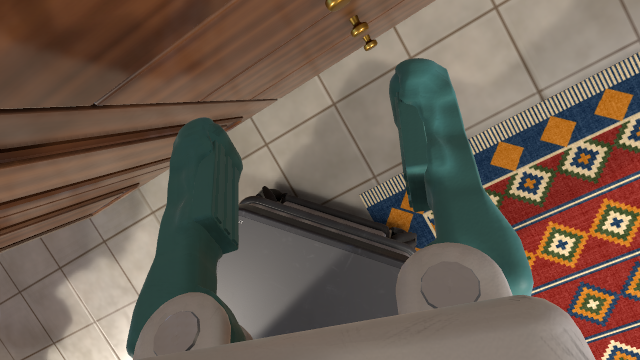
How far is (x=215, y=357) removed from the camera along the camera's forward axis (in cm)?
5.2

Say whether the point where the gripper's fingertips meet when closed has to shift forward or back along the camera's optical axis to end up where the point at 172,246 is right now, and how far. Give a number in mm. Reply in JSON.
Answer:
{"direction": "back", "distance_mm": 30}

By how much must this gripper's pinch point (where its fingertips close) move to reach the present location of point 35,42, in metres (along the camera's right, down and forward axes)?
(-0.153, -0.057, 0.093)

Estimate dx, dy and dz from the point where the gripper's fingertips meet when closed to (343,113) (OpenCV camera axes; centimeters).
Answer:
(5.9, -13.9, 80.0)

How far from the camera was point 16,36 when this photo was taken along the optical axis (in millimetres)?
201

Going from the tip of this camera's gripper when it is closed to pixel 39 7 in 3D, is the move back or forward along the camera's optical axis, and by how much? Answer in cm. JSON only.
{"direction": "forward", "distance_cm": 6.9}

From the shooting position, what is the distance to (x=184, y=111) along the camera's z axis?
1.705 ft

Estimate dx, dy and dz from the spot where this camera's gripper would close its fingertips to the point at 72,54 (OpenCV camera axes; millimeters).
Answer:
(-153, -61, 124)

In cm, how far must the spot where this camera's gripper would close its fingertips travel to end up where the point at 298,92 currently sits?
83.6

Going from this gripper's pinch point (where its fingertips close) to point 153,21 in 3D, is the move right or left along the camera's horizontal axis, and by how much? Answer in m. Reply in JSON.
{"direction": "left", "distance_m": 0.108}

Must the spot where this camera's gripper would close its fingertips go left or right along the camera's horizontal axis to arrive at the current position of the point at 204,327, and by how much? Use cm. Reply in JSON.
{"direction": "left", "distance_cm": 1.8}

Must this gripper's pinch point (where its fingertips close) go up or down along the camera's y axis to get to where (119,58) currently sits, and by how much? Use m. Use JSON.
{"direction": "up", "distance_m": 0.070}

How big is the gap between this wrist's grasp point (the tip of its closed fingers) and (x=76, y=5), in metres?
0.166

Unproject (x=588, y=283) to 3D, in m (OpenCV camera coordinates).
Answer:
(0.609, 0.235, 0.884)

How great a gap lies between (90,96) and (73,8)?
0.422 feet

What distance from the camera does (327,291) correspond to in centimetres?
75.4

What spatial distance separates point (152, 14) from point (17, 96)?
105 millimetres

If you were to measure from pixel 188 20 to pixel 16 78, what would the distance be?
115 mm

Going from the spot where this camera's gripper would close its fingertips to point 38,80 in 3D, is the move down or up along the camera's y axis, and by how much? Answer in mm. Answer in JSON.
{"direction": "up", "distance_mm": 46}

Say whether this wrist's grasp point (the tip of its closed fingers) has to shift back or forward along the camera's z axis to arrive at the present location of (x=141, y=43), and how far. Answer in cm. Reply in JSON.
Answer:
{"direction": "forward", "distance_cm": 15.9}
